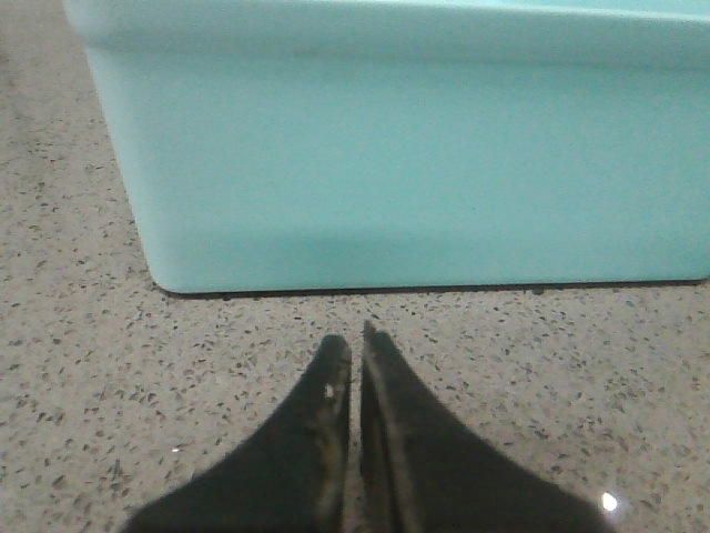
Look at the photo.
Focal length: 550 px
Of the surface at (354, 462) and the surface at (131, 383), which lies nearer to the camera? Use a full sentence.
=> In the depth comparison of the surface at (354, 462) and the surface at (131, 383), the closer one is the surface at (354, 462).
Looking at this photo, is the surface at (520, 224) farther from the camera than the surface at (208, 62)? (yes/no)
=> Yes.
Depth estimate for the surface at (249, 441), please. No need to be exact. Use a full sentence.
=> From where the picture was taken, the surface at (249, 441) is about 7cm away.
